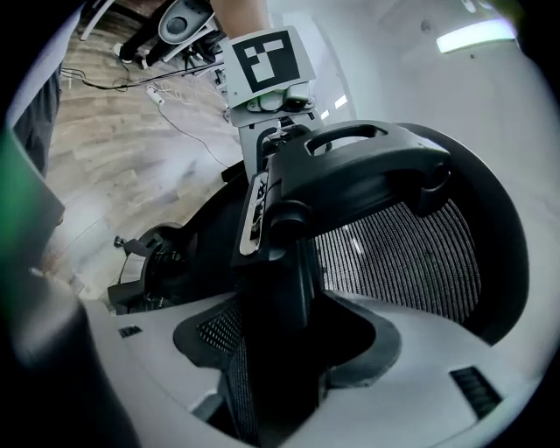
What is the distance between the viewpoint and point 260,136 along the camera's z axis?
15.0cm

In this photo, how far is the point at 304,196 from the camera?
8.0 cm

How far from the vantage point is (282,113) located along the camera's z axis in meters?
0.134

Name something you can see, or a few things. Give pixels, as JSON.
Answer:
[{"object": "mesh headrest", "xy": [402, 255]}]
